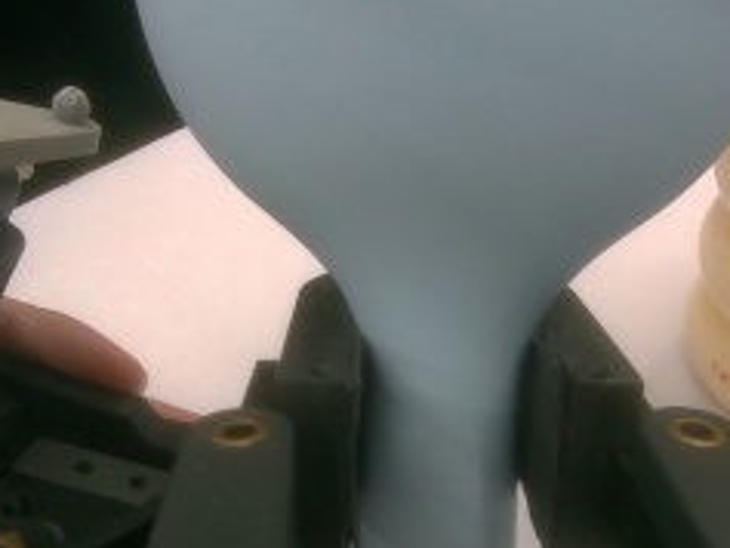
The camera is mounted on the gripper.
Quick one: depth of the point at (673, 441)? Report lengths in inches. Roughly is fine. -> ~3in.
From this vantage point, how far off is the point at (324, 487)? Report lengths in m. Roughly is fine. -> ~0.07m.
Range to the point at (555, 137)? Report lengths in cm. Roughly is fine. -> ~7cm.
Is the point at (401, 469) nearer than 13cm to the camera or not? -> Yes.
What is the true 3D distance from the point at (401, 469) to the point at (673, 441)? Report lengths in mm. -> ~32mm.
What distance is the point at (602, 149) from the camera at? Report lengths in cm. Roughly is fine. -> ~7cm.
